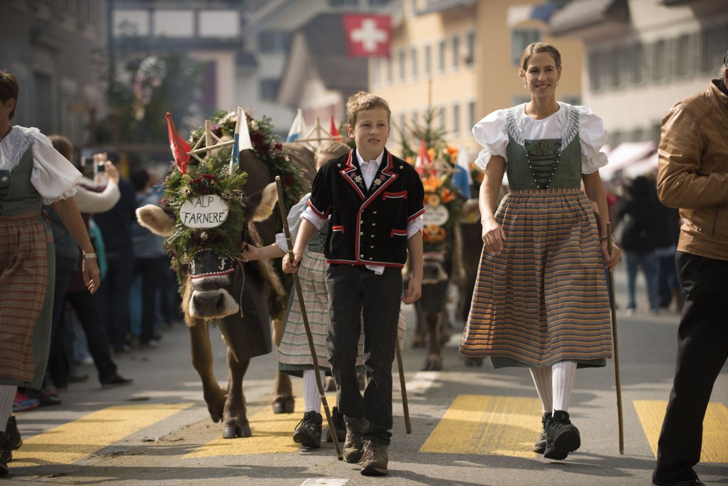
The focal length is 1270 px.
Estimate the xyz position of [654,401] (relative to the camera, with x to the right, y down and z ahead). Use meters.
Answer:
(2.23, 1.21, 9.72)

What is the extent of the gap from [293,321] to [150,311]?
7893mm

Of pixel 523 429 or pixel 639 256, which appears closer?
pixel 523 429

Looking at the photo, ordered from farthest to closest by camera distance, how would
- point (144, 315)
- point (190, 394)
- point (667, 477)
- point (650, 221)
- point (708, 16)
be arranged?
point (708, 16) > point (650, 221) > point (144, 315) > point (190, 394) > point (667, 477)

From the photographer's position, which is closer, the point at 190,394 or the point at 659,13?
the point at 190,394

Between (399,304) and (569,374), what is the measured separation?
3.29ft

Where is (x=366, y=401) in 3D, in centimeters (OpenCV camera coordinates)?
(1, 84, 675)

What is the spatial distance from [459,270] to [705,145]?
269 inches

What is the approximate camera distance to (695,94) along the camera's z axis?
20.5ft

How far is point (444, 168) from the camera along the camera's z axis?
42.5ft

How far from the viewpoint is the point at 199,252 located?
24.7 ft

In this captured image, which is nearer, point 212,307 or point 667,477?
point 667,477

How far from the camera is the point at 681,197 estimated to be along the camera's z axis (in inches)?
237

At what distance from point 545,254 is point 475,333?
60 centimetres

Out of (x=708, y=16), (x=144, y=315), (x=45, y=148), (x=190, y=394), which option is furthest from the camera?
(x=708, y=16)

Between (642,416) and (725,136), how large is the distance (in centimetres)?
328

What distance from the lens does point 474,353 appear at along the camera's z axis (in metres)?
7.23

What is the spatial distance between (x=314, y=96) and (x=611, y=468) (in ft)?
231

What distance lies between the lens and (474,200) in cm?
1320

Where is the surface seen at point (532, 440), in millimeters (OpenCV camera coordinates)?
(1029, 1201, 7734)

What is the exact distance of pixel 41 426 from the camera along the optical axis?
9070 millimetres

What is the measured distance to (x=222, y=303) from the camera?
7.34m

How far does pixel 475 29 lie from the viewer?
196 feet
